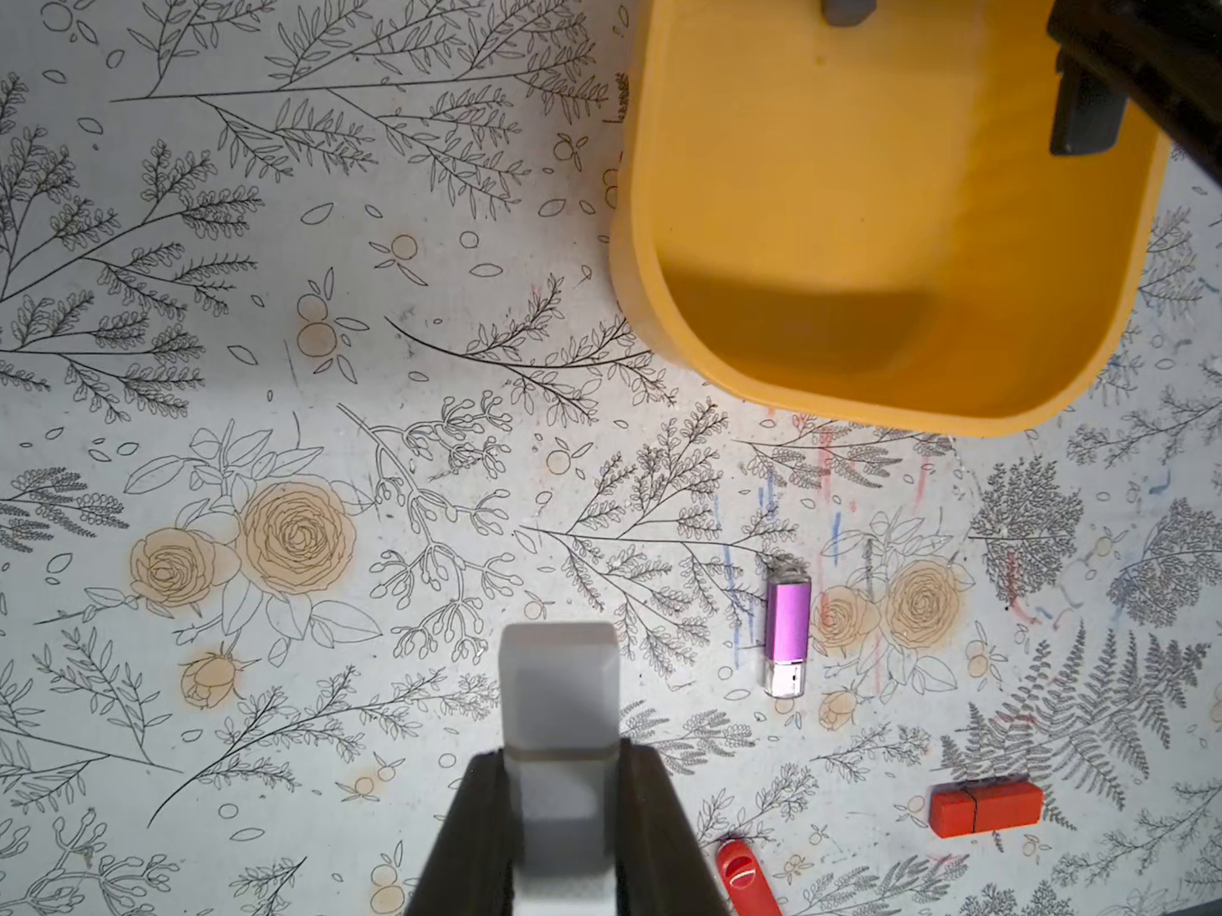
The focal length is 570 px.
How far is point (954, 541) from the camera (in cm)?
24.6
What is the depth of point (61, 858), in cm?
19.4
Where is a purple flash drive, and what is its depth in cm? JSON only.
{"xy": [787, 584], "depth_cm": 23.0}
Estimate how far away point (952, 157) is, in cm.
22.1
